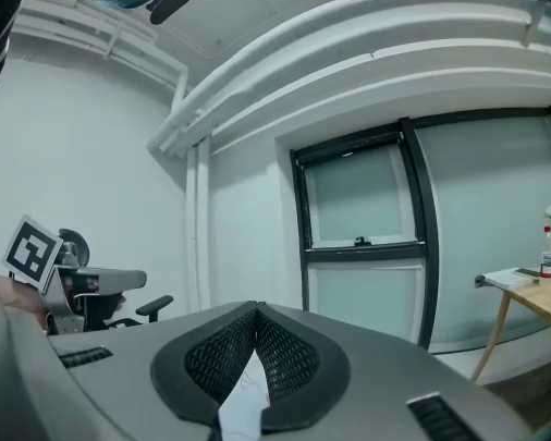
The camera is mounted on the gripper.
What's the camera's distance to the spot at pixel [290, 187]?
approximately 125.0 cm
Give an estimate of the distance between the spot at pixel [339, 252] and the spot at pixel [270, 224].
approximately 53.9 cm
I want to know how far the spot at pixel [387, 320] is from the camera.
approximately 100.1 cm
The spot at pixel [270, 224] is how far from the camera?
approximately 113.3 cm
